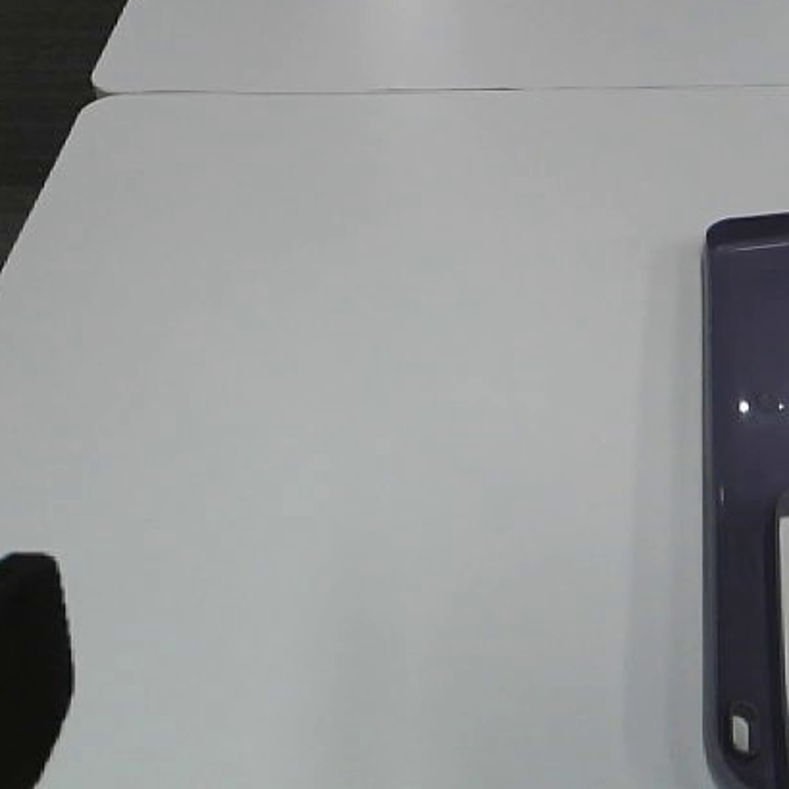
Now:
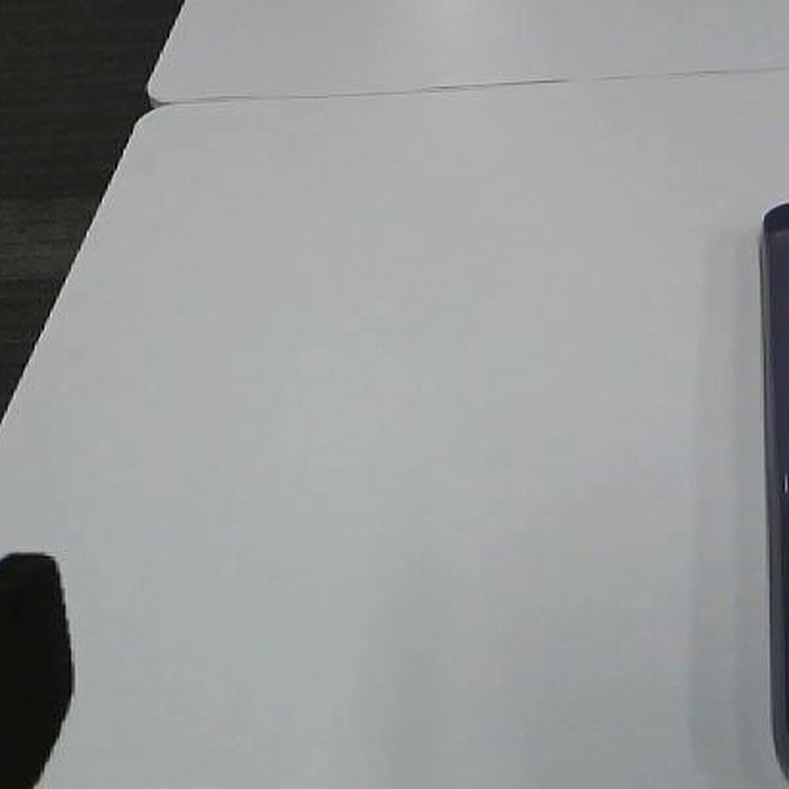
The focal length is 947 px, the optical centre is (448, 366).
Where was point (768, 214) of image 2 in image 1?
[710, 229]
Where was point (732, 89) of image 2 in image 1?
[677, 105]
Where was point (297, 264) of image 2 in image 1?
[242, 263]
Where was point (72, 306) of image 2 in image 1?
[6, 300]
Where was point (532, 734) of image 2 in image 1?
[468, 739]
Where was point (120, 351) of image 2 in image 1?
[56, 346]
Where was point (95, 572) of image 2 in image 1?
hidden
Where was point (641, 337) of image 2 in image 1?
[585, 346]
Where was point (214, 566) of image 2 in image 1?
[149, 569]
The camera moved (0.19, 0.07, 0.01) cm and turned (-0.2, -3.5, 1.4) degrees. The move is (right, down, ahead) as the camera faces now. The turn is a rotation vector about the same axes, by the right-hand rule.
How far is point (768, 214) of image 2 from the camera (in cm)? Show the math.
Same point in image 1: (710, 229)
Lens distortion: small
With the camera's turn undone = (710, 229) rotated by (0.2, 3.5, -1.4) degrees = (770, 216)
Parallax in x = 770 - 768 = 2 px, too small to triangulate
Estimated depth ≈ 54.0 cm
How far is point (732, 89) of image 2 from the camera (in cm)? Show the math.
Same point in image 1: (677, 105)
Lens distortion: small
With the camera's turn undone = (677, 105) rotated by (0.2, 3.5, -1.4) degrees = (733, 91)
Parallax in y = 91 - 89 = 2 px, too small to triangulate
Estimated depth ≈ 64.7 cm
